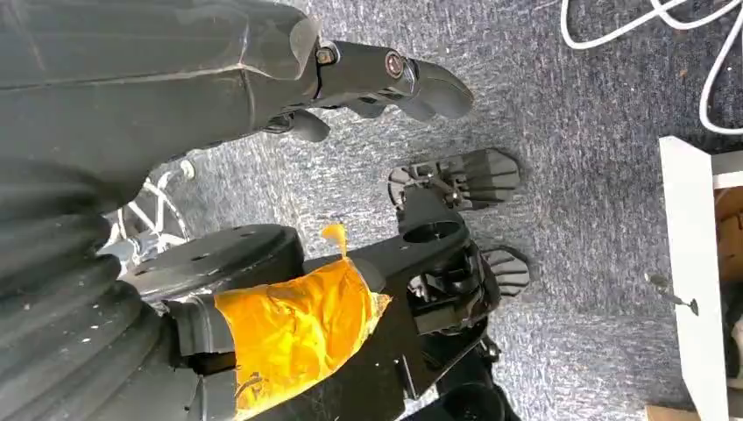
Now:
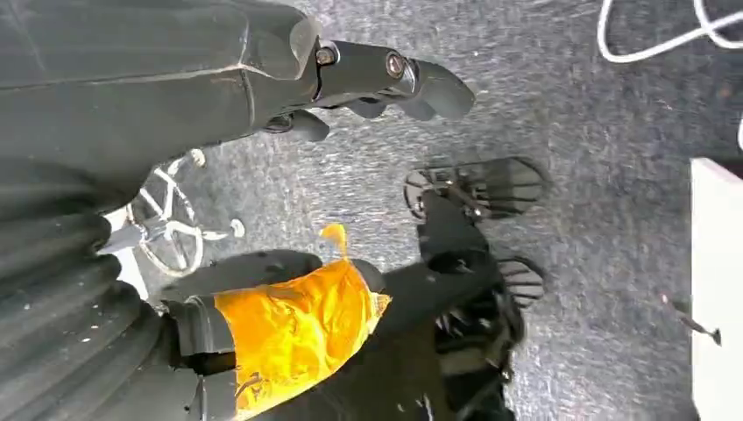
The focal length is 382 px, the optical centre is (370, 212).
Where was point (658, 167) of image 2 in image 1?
[628, 148]
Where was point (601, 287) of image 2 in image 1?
[585, 270]
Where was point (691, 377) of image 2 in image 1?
[679, 353]
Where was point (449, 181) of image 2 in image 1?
[430, 175]
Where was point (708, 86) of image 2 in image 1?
[666, 66]
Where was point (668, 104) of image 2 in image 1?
[631, 86]
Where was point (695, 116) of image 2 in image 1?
[657, 95]
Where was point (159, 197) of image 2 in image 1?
[151, 212]
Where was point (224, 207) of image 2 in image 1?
[215, 217]
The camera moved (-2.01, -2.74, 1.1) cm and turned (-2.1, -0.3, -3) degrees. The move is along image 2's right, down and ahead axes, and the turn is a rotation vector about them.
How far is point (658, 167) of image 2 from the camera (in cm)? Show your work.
Match in image 1: (628, 148)
Lens distortion: small
Without the rotation = (628, 148) rotated by (2.1, 0.3, 3) degrees = (636, 147)
Disparity in x = 636 - 658 = -22 px
Pixels from centre = 636 - 370 = 266 px
Depth = (focal length · move right - pixels from centre · move ahead) / disparity = (382 · (-2.01) - 266 · 1.1) / (-22) = (-767.82 - 292.6) / (-22) = -1060.42 / (-22) = 48.2 cm
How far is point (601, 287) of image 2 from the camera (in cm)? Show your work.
Match in image 1: (585, 270)
Lens distortion: small
Without the rotation = (585, 270) rotated by (2.1, 0.3, 3) degrees = (584, 267)
Disparity in y = 267 - 287 = -20 px
Pixels from centre = 267 - 212 = 55 px
Depth = (focal length · move down - pixels from centre · move ahead) / disparity = (382 · (-2.74) - 55 · 1.1) / (-20) = (-1046.68 - 60.5) / (-20) = -1107.18 / (-20) = 55.4 cm
